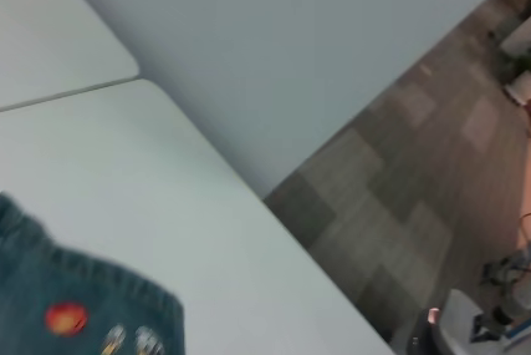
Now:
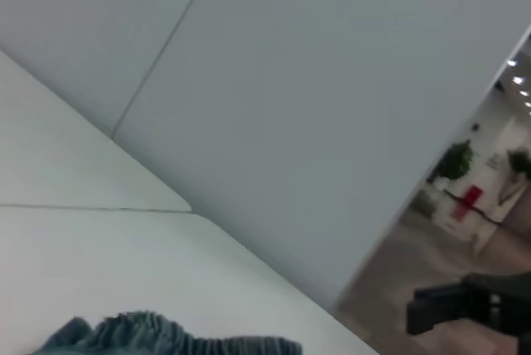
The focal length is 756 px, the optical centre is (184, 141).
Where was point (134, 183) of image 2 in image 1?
[77, 44]
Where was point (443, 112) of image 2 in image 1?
[428, 17]
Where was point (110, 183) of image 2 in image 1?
[47, 52]
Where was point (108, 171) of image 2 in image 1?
[48, 29]
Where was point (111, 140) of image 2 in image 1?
out of view
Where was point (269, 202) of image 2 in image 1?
[223, 75]
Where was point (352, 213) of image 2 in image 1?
[308, 105]
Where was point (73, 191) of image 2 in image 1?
[2, 79]
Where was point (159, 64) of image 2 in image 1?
out of view
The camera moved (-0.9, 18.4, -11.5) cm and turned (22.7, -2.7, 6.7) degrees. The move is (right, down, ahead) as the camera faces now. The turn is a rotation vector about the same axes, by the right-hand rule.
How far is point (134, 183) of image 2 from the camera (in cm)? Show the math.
Match in image 1: (77, 44)
Lens distortion: small
With the camera's turn undone = (77, 44) rotated by (-22.7, 2.7, -6.7) degrees = (118, 360)
Shift in y = 360 - 183 = 177 px
Pixels from centre = 360 - 141 = 219 px
Depth = (focal length × move down - pixels from centre × move ahead) / shift = (756 × 18.4 - 219 × (-11.5)) / 177 = (13910.4 - (-2518.5)) / 177 = 16428.9 / 177 = 92.8 cm
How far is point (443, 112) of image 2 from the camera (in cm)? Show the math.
Match in image 1: (428, 17)
Lens distortion: small
With the camera's turn undone = (428, 17) rotated by (-22.7, 2.7, -6.7) degrees = (471, 290)
Shift in y = 290 - 112 = 178 px
Pixels from centre = 290 - 141 = 149 px
Depth = (focal length × move down - pixels from centre × move ahead) / shift = (756 × 18.4 - 149 × (-11.5)) / 178 = (13910.4 - (-1713.5)) / 178 = 15623.9 / 178 = 87.8 cm
